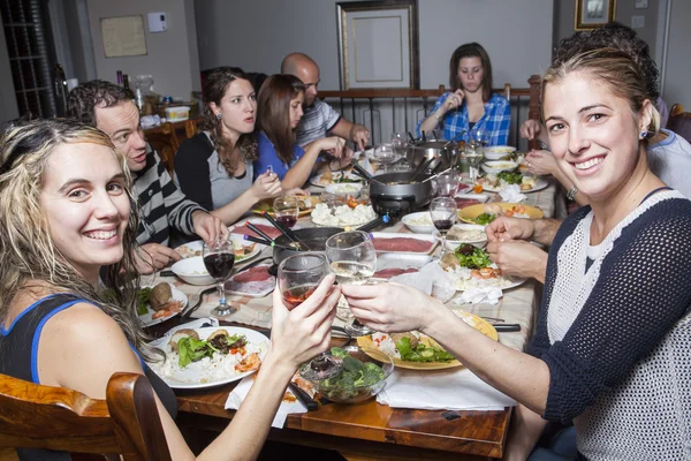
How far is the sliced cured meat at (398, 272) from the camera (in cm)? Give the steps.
Opposite edges: (374, 274), (417, 271)
True size ≈ 12.9 cm
Apparent size = √((417 − 374)² + (274 − 271)²) = 43 px
Focal length ≈ 600 px
Depth = focal length × true size ÷ apparent size = 600 × 12.9 ÷ 43 = 180.0 cm
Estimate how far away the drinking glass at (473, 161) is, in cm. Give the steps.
Opposite edges: (473, 139), (473, 183)
True size ≈ 23.3 cm
Apparent size = 183 − 139 = 44 px
Depth = focal length × true size ÷ apparent size = 600 × 23.3 ÷ 44 = 317.7 cm
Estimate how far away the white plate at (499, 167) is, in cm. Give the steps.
Opposite edges: (480, 167), (518, 165)
True size ≈ 21.0 cm
Apparent size = √((518 − 480)² + (167 − 165)²) = 38 px
Depth = focal length × true size ÷ apparent size = 600 × 21.0 ÷ 38 = 331.6 cm
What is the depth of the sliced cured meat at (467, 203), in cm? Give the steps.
Opposite edges: (457, 208), (479, 201)
True size ≈ 10.2 cm
Apparent size = √((479 − 457)² + (208 − 201)²) = 23 px
Depth = focal length × true size ÷ apparent size = 600 × 10.2 ÷ 23 = 266.1 cm
